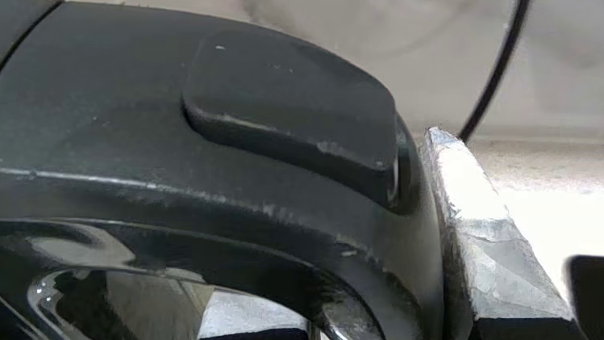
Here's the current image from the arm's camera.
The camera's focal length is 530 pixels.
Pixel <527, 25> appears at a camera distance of 31.0 cm.
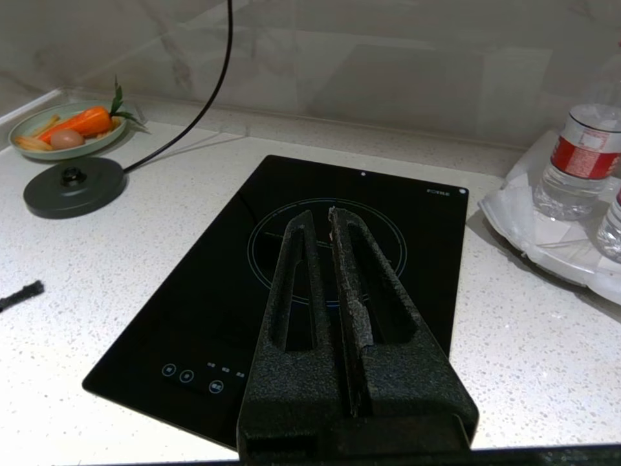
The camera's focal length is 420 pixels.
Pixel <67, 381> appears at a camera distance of 37.9 cm.
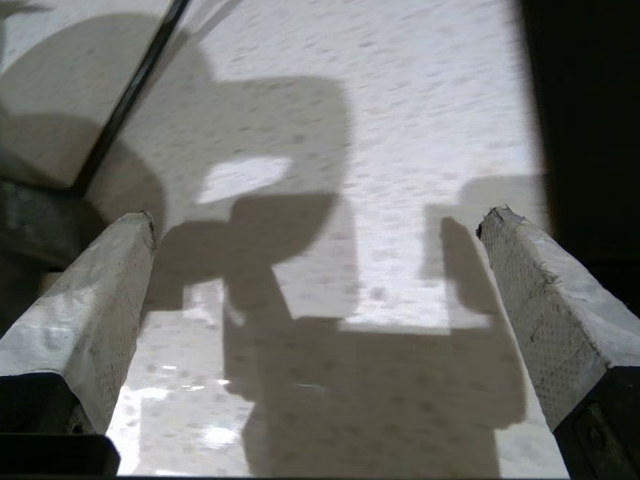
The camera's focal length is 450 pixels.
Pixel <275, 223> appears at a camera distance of 17.5 cm.
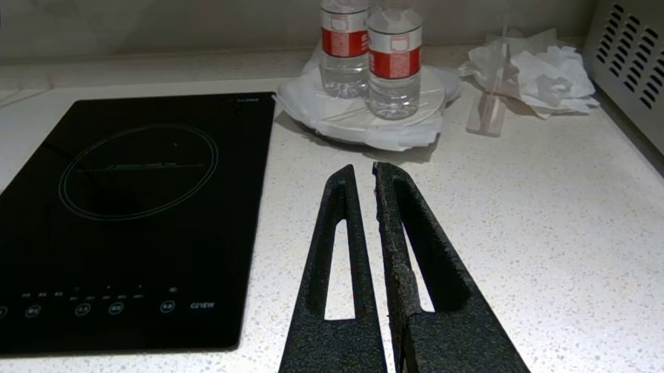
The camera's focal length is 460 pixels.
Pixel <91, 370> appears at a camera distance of 37.5 cm.
